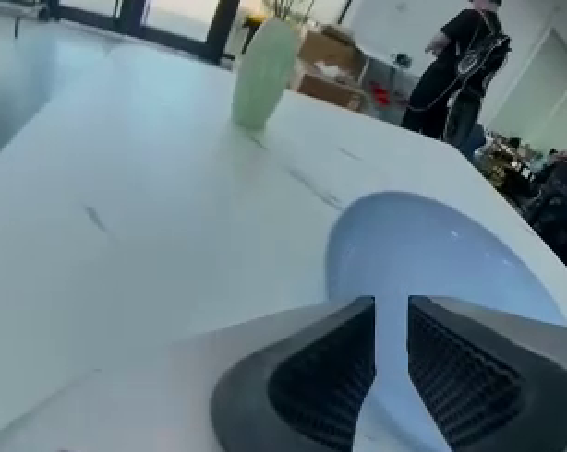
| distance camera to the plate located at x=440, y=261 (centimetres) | 25.5 |
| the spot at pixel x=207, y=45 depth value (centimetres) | 221.1 |
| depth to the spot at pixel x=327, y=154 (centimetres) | 34.7 |
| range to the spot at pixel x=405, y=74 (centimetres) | 189.2 |
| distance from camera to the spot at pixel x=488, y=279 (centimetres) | 24.3 |
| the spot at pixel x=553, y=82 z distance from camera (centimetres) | 235.8 |
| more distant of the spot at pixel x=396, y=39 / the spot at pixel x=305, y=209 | spot at pixel x=396, y=39 |
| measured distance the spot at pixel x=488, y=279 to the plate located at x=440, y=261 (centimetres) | 6.0 |
